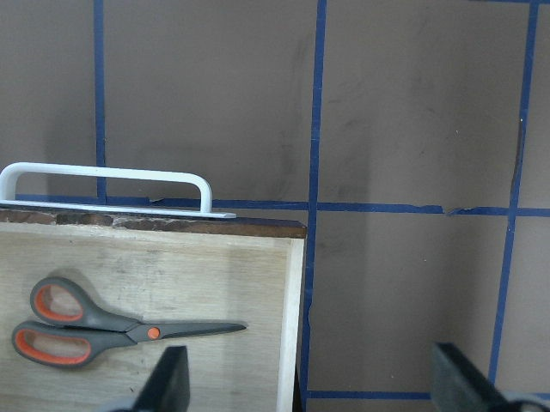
The white handle lies roughly 11.0 in from the fingertips.
The approach depth from the fingertips to the scissors is about 7.2 in.
